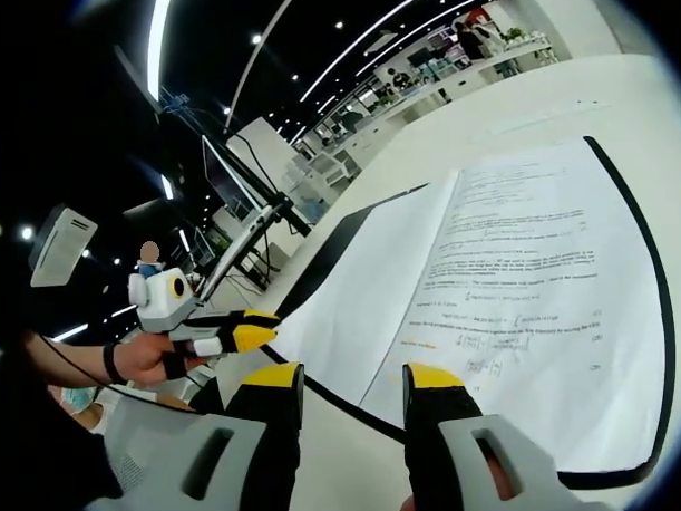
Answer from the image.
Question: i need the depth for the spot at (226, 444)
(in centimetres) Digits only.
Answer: 4.6

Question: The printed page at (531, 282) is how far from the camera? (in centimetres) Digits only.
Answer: 10.9

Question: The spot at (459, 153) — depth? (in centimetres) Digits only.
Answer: 33.6

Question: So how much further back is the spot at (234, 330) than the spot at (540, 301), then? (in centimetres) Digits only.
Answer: 14.1

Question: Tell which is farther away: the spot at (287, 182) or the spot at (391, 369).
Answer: spot at (287, 182)

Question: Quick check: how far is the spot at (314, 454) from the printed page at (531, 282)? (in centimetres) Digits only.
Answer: 19.7

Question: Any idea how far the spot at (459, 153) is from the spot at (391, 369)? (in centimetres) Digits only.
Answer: 35.8

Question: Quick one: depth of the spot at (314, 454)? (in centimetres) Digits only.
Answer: 13.4

